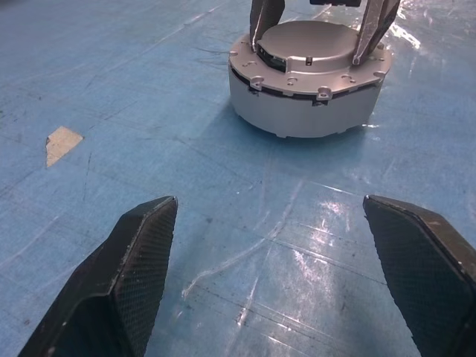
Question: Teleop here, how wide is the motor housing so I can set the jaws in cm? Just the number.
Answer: 8.3

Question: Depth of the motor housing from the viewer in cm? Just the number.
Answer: 15.3

